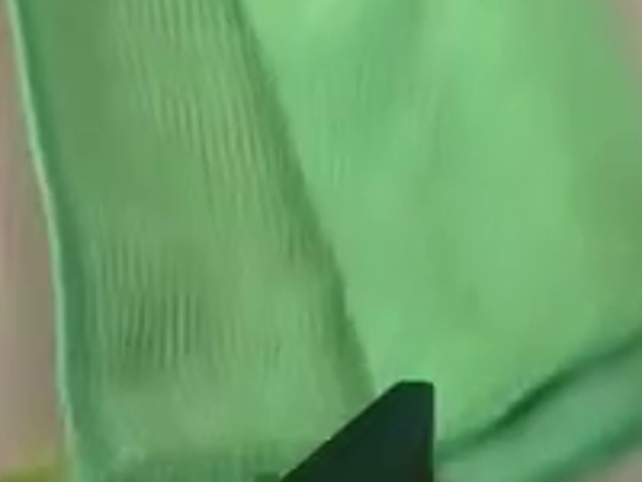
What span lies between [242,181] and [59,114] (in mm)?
29

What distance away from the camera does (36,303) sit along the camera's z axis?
15.2 centimetres

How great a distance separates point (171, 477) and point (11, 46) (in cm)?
6.7

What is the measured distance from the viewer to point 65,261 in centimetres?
15.4

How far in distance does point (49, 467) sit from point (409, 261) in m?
0.06

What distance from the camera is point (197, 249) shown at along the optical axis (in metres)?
0.16

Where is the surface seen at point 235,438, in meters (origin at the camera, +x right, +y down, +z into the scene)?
(-0.012, 0.029, 0.155)

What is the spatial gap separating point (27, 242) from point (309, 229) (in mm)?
43

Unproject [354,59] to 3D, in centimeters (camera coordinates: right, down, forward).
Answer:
(0.6, -3.1, 17.9)

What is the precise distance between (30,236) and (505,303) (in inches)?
2.98

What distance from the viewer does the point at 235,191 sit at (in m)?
0.17

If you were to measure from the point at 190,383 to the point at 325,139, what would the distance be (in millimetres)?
47

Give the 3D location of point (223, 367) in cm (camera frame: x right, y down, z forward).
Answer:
(-1.4, 1.9, 15.8)

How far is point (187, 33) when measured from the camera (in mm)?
171

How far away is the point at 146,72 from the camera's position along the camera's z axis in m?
0.17

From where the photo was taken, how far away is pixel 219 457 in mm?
154

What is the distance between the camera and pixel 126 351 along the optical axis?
15.3cm

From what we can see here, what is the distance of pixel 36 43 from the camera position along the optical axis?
16.2cm
